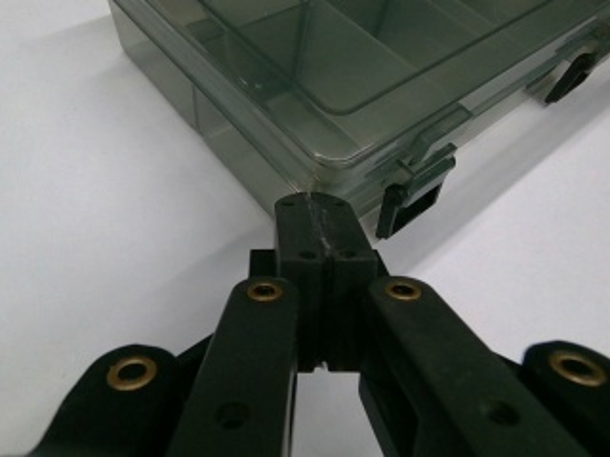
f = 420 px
> Is point [107, 301] in excess of 19 centimetres from the lens? Write 1 for yes and 0 for no.
0
> What depth does the camera see point [258, 227] at? No need to be exact. Spell it out.
Fourteen centimetres.
> What's the distance to point [469, 19] from the camera position? No need to be exact. Spell it out.
Fifteen centimetres.
> Find the distance between point [469, 19] and point [107, 301]. No need to be exact. Spell it out.
Sixteen centimetres.
> Of the two, point [182, 269] and point [138, 128], which is closest to the camera?
Point [182, 269].
> ok so point [50, 343] and point [18, 71], which one is further away from the camera in this shot
Point [18, 71].
